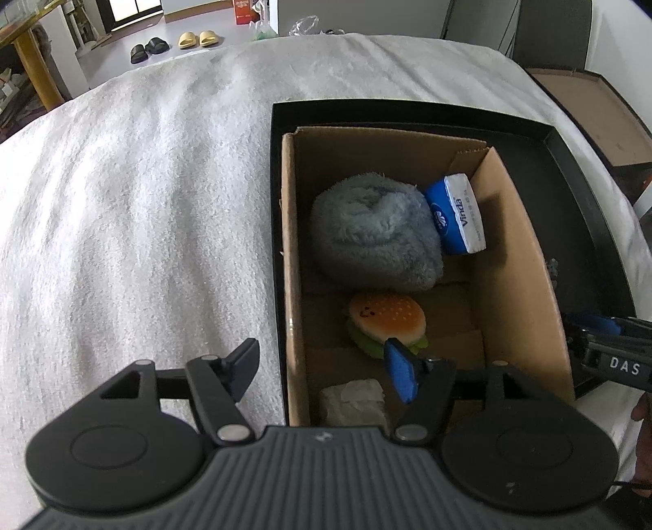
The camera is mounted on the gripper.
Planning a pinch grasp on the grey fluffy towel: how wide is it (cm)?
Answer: 7.9
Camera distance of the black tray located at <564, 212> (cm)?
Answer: 29.0
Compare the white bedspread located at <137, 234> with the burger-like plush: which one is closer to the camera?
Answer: burger-like plush
